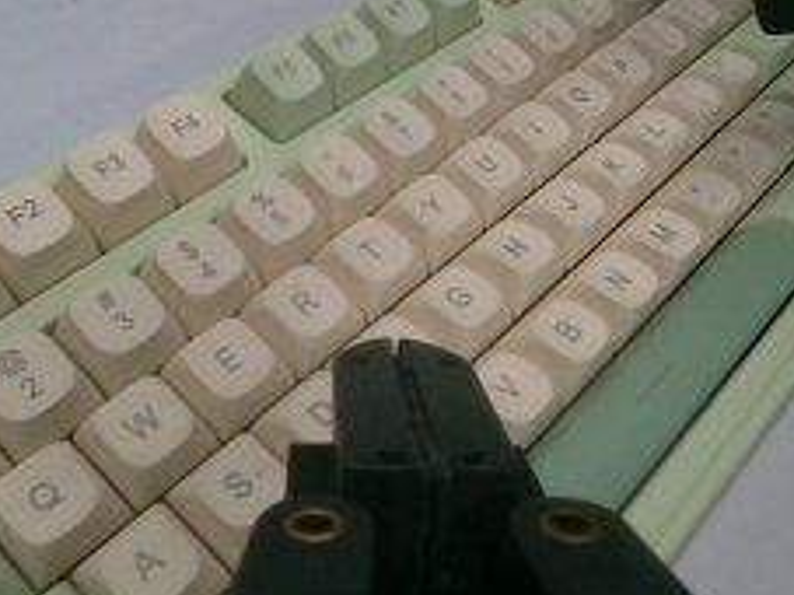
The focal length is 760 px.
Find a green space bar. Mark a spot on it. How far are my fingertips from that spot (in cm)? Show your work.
Where the fingertips would meet: at (380, 411), depth ≈ 11.4 cm
Green space bar: at (620, 425), depth ≈ 13.6 cm
Ahead = object depth − fingertip depth = 13.6 − 11.4 = 2.2 cm
Right of the fingertips ≈ 4.5 cm
Down from the fingertips ≈ 0.4 cm
Distance = √(ahead² + right² + down²) = √(2.2² + 4.5² + 0.4²) = 5.0 cm
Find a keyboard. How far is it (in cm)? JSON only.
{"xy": [529, 169], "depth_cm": 17.3}
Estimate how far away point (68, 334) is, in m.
0.13
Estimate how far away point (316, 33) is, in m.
0.18
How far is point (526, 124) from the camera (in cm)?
17.6
